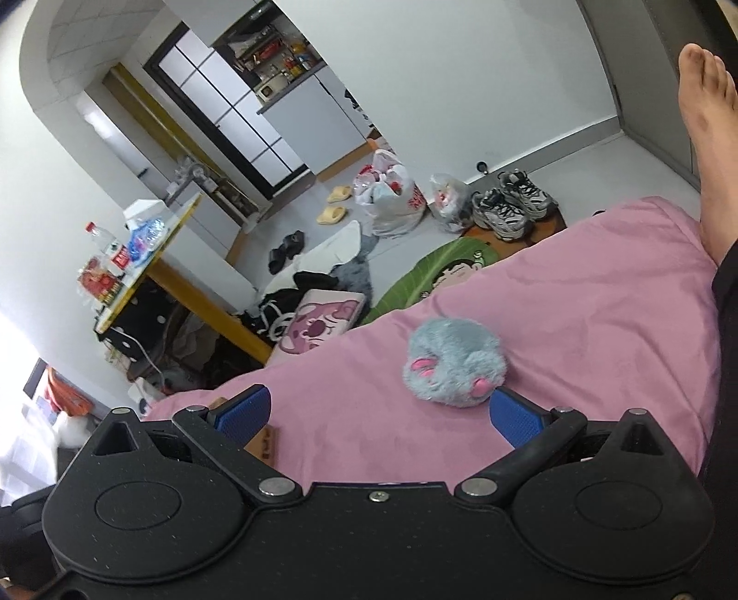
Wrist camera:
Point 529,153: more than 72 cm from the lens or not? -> yes
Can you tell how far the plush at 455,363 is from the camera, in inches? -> Estimated at 10.6 in.
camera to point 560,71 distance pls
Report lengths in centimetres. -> 87.7 cm or so.
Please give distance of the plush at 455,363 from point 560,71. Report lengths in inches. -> approx 47.7 in
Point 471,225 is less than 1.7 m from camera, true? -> yes
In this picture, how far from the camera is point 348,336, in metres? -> Roughly 0.461 m from the viewpoint.
